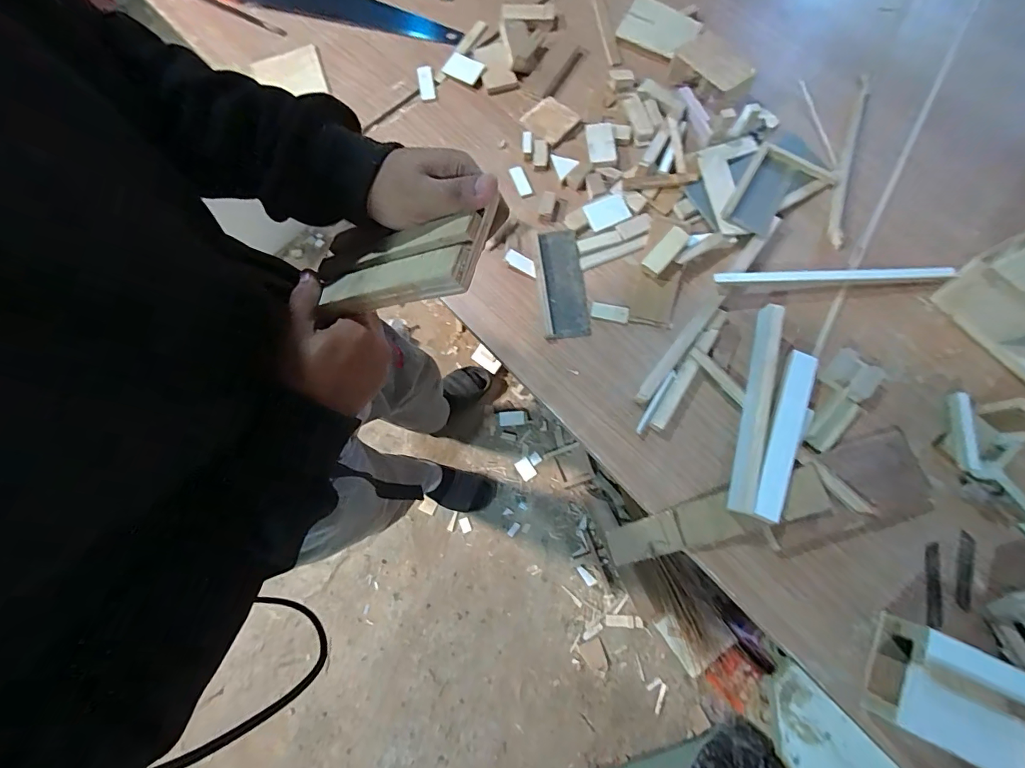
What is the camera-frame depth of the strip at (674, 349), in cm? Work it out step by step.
Edges: (720, 294), (637, 403)
Physical span across the view ≈ 19.4 cm
Span in the image = √((720 - 637)² + (403 - 294)²) = 137 px
Focal length ≈ 450 px
Distance from the camera = focal length × physical span / span in the image = 450 × 19.4 / 137 = 63.7 cm
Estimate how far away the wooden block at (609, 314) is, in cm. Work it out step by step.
Edges: (590, 309), (629, 316)
Physical span across the view ≈ 5.9 cm
Span in the image = √((629 - 590)² + (316 - 309)²) = 40 px
Distance from the camera = focal length × physical span / span in the image = 450 × 5.9 / 40 = 66.4 cm
